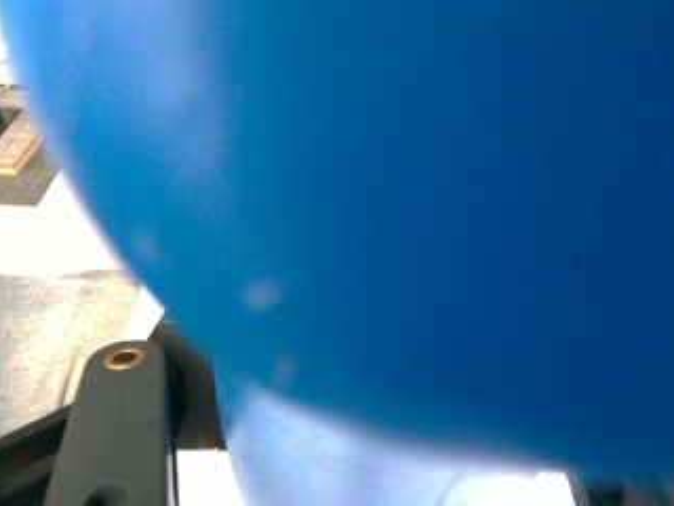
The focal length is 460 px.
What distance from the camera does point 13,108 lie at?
142.3 centimetres

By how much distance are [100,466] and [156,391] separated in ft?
0.051

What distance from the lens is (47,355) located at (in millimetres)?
298

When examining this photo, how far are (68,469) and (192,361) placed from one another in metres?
0.029

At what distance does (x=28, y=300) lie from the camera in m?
0.322

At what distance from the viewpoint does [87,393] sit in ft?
0.227

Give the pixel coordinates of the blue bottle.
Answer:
(449,211)

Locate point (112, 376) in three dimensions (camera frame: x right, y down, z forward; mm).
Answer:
(-37, 21, 74)

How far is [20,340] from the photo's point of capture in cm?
29.8

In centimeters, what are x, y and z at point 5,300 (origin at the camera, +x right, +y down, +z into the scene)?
(-24.3, 3.5, 31.8)

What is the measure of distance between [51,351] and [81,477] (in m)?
0.297

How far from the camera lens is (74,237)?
3.641ft

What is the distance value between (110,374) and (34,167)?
58.75 inches

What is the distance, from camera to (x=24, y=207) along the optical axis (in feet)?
3.827

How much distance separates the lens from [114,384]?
0.072 meters
